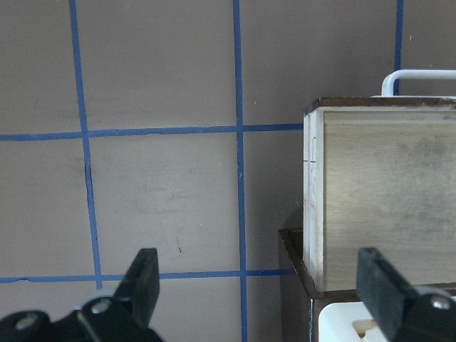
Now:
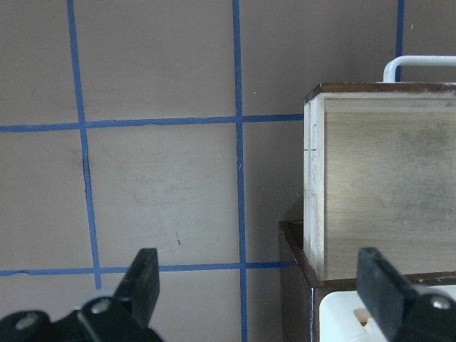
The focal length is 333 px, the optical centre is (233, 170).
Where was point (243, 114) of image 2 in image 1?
[243, 123]
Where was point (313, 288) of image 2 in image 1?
[312, 300]
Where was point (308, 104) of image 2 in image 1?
[308, 116]
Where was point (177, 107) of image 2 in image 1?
[179, 117]
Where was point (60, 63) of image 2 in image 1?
[64, 73]
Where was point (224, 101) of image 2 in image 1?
[225, 111]
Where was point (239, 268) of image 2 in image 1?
[239, 276]
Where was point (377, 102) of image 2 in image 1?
[375, 115]
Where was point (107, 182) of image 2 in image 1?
[109, 190]
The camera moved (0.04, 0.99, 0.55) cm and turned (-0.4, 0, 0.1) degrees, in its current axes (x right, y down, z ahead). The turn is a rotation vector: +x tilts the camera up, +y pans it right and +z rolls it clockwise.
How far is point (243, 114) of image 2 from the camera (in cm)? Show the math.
Match in image 1: (243, 123)
Lens distortion: small
Corrected for the turn = (243, 123) rotated by (0.4, 0, -0.1) degrees = (243, 121)
Parallax in y = 121 − 114 = 7 px, too small to triangulate
Depth by eye ≈ 50.5 cm
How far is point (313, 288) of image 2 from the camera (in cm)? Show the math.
Match in image 1: (312, 300)
Lens distortion: small
Corrected for the turn = (312, 300) rotated by (0.4, 0, -0.1) degrees = (312, 297)
Parallax in y = 297 − 288 = 9 px, too small to triangulate
Depth by eye ≈ 32.2 cm
